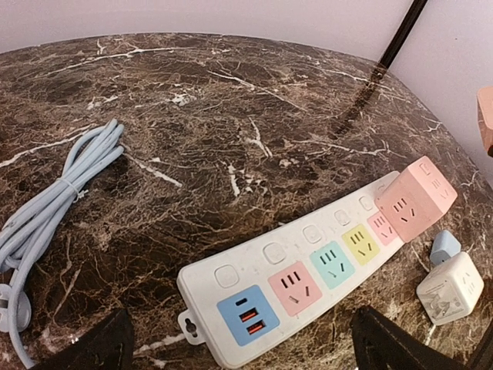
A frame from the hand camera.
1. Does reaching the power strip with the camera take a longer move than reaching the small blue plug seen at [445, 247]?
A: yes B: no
B
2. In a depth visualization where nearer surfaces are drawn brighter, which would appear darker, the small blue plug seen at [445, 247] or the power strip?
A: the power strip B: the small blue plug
B
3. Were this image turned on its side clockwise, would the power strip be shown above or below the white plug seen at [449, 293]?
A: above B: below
A
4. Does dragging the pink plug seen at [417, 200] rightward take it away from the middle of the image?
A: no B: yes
B
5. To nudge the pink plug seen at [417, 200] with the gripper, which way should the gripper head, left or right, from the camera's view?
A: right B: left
A
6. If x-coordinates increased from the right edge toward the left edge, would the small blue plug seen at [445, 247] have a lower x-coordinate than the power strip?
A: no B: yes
B
